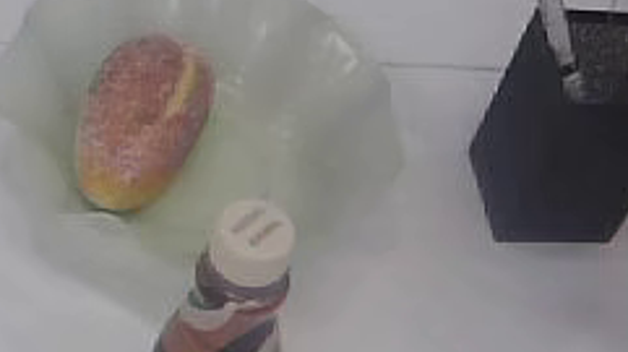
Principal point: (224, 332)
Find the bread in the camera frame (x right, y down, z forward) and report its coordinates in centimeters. (-4.0, -11.3, 65.6)
